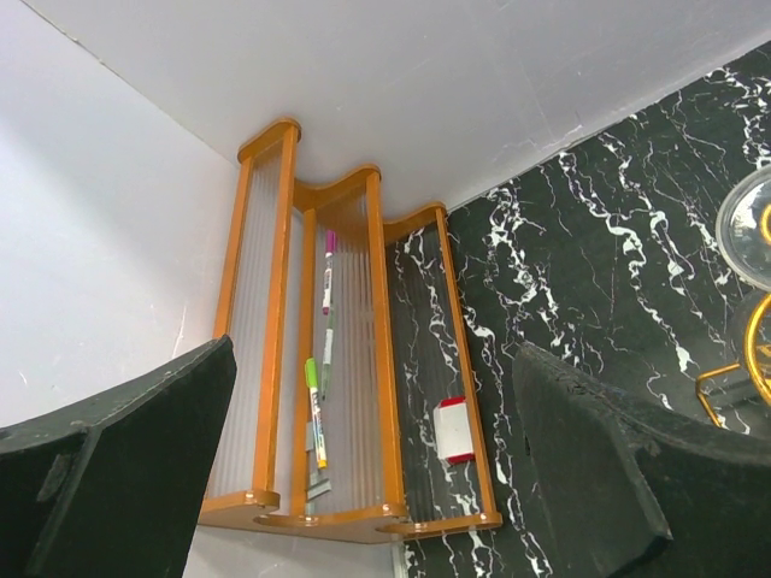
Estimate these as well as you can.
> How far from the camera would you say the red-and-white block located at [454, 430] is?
about 59.7 cm
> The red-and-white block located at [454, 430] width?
about 4.7 cm
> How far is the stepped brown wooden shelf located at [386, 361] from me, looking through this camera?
about 53.6 cm
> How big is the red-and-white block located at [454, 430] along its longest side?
about 7.9 cm
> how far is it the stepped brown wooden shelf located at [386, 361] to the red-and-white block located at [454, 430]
about 14.4 cm
